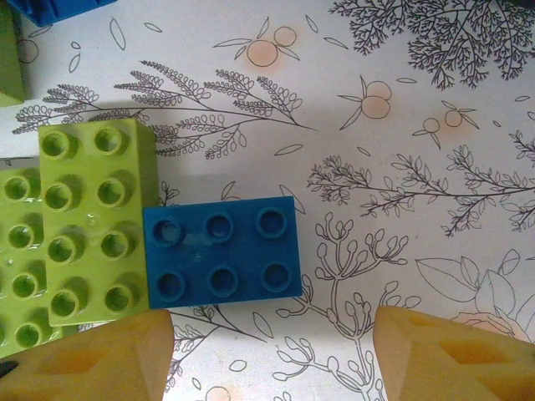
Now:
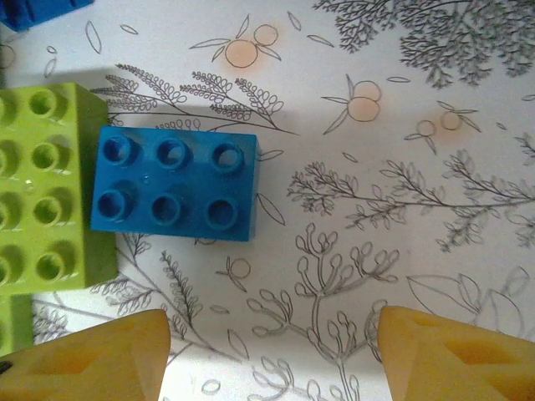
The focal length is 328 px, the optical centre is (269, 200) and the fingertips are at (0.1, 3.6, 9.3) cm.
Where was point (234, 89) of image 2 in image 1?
[256, 86]
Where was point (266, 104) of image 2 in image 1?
[286, 101]
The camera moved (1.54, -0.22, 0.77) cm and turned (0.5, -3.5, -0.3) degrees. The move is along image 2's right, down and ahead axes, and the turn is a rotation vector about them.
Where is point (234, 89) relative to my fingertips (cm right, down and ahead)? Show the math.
Match in image 1: (256, 86)
Lens distortion: small
Without the rotation = (256, 86) rotated by (-0.5, 3.5, 0.3) degrees = (277, 89)
Disparity in x = 277 − 234 = 43 px
Pixels from centre = 277 − 269 = 8 px
Depth = (focal length × move right − pixels from centre × move ahead) ÷ disparity = (328 × 1.54 − 8 × 0.77) ÷ 43 = (505.12 − 6.16) ÷ 43 = 498.96 ÷ 43 = 11.6 cm
Right of the camera = (x − centre x) × depth ÷ focal length = (234 − 269) × 11.6 ÷ 328 = -1.2 cm
Down from the camera = (y − centre y) × depth ÷ focal length = (89 − 200) × 11.6 ÷ 328 = -3.9 cm
Offset = (right, down, depth) − fingertips = (-1.2, -3.9, 11.6) − (0.1, 3.6, 9.3) = (-1.3, -7.5, 2.3) cm
Would the fingertips close on that exact spot? no
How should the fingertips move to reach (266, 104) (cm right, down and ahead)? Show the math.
Match in image 1: (286, 101)
Lens distortion: small
Without the rotation = (286, 101) rotated by (-0.5, 3.5, 0.3) degrees = (307, 104)
Disparity in x = 307 − 266 = 41 px
Pixels from centre = 307 − 269 = 38 px
Depth = (focal length × move right − pixels from centre × move ahead) ÷ disparity = (328 × 1.54 − 38 × 0.77) ÷ 41 = (505.12 − 29.26) ÷ 41 = 475.86 ÷ 41 = 11.6 cm
Right of the camera = (x − centre x) × depth ÷ focal length = (266 − 269) × 11.6 ÷ 328 = -0.1 cm
Down from the camera = (y − centre y) × depth ÷ focal length = (104 − 200) × 11.6 ÷ 328 = -3.4 cm
Offset = (right, down, depth) − fingertips = (-0.1, -3.4, 11.6) − (0.1, 3.6, 9.3) = (-0.2, -7.0, 2.3) cm
Would the fingertips close on that exact spot? no
